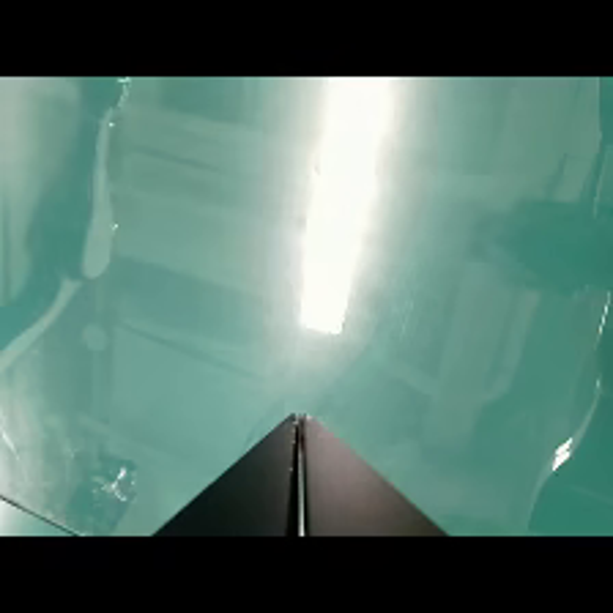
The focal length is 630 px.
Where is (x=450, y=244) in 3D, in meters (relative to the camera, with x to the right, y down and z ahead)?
(0.082, -0.043, 0.280)

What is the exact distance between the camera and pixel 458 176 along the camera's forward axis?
0.880 feet

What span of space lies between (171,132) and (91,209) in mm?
71

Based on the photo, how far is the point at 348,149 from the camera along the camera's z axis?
0.932 feet

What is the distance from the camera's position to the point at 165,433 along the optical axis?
391 millimetres

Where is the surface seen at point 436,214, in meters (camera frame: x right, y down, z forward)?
(0.075, -0.056, 0.278)

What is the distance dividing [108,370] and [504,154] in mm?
258

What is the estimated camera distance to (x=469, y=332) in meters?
0.289

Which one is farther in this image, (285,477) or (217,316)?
(217,316)

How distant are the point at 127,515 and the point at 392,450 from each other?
0.203 metres

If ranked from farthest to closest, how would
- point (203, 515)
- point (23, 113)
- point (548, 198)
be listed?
point (23, 113), point (548, 198), point (203, 515)

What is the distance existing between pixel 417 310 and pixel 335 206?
62mm

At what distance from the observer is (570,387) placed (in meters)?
0.278

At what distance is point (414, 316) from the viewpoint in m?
0.297

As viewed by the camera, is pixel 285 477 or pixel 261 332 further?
pixel 261 332

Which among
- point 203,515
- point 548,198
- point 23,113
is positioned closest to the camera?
point 203,515

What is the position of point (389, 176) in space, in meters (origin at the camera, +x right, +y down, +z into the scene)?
(0.055, -0.073, 0.281)

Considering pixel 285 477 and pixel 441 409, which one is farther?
pixel 441 409

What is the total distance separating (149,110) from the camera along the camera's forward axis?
0.319 meters

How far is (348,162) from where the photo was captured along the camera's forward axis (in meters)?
0.286

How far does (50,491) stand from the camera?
0.459 m

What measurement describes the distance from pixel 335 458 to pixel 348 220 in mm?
179

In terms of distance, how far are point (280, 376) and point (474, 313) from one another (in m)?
0.108
